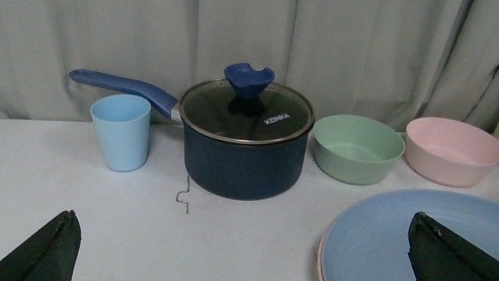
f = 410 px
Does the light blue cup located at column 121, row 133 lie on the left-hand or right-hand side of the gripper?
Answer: left
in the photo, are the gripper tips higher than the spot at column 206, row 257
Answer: yes
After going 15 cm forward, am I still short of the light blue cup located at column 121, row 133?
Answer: yes
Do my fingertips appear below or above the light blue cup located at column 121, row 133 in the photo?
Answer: below
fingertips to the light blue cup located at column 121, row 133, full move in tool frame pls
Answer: 10.4 cm to the left, 18.6 cm down and 35.6 cm forward
